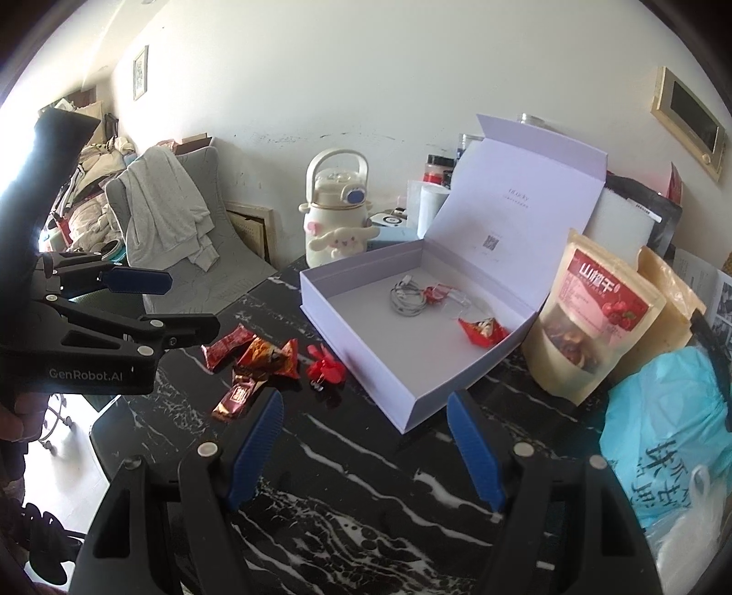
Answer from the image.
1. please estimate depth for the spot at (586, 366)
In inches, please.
Approximately 9.6 inches.
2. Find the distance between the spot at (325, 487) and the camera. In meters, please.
Approximately 0.209 meters.
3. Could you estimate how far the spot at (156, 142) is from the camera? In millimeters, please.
Approximately 1103 millimeters.
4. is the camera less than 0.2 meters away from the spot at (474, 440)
Yep.
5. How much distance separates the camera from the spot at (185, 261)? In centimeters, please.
Approximately 79.0 centimeters.
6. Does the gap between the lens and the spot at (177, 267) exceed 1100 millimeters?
Nope.
